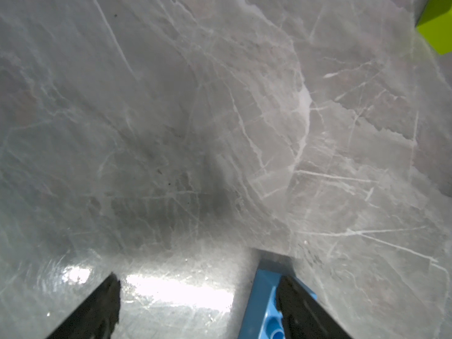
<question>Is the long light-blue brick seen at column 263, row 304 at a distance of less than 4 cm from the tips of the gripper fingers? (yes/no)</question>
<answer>No.</answer>
